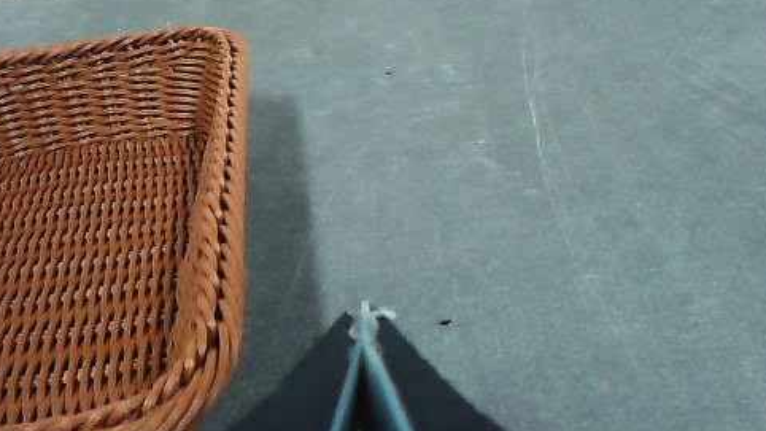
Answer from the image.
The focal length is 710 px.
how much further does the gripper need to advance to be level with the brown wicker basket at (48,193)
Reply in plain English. For the fingertips to be even with the brown wicker basket, the arm must advance 9.3 in.
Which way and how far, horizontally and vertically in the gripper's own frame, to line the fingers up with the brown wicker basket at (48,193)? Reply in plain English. To line the gripper up with the brown wicker basket at (48,193) in its own frame, it should move 6.6 in to the left and 2.6 in down.
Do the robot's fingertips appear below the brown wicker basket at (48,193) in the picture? Yes.
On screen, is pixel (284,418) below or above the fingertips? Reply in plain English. Pixel (284,418) appears below the fingertips in the image.
